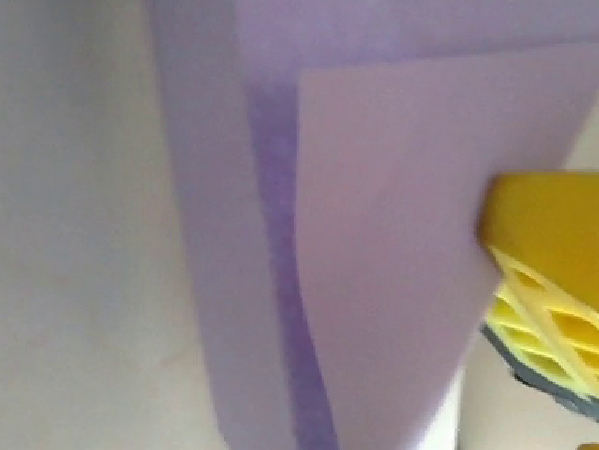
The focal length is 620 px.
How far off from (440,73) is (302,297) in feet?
0.169

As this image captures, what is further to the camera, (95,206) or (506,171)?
(95,206)

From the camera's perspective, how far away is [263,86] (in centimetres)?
10.5

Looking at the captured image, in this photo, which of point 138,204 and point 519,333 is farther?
point 138,204

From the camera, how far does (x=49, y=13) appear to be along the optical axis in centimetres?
17.6

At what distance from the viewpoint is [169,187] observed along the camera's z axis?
8.99 inches

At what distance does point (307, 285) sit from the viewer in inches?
3.97

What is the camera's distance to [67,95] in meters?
0.184

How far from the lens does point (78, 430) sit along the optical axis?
0.645 ft

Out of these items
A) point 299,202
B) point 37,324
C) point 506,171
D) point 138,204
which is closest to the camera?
point 299,202

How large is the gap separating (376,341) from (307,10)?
5.9cm

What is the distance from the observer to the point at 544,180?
0.121 metres

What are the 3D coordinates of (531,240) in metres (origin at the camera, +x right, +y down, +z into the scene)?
(0.043, 0.003, 0.120)

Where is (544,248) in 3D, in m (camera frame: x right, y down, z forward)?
(0.045, 0.004, 0.119)

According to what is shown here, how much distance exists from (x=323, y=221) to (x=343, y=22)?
0.127ft

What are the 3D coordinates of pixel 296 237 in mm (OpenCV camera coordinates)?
(-1, 2, 101)

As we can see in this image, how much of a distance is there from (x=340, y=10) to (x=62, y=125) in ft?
0.342

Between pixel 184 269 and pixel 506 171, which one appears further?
pixel 184 269

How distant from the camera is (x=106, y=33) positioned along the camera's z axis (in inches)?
7.71

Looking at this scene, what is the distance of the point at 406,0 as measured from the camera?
0.124 metres

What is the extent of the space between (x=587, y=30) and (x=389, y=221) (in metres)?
0.078

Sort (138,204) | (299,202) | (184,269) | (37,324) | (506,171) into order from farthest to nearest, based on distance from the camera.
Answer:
(184,269) > (138,204) > (37,324) > (506,171) > (299,202)

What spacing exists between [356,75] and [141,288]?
139mm
